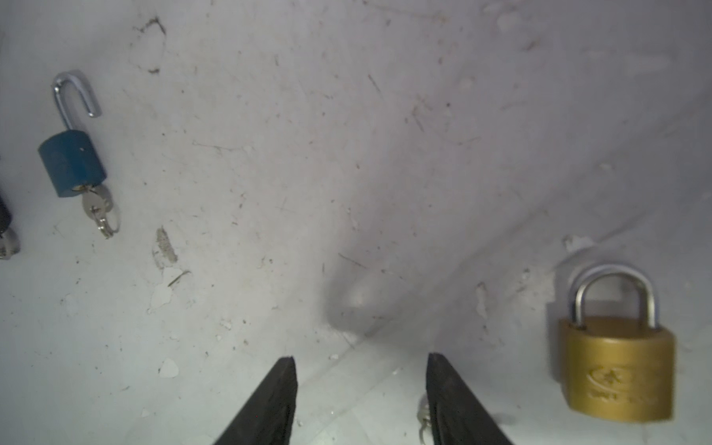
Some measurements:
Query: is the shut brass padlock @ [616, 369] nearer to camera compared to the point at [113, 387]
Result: Yes
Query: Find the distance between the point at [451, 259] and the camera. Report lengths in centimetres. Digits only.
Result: 9.2
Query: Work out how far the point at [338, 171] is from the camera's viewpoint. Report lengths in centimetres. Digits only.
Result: 9.9
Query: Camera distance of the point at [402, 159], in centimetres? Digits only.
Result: 9.1
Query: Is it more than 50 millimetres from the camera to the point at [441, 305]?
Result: Yes
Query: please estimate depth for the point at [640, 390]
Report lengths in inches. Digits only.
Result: 2.8
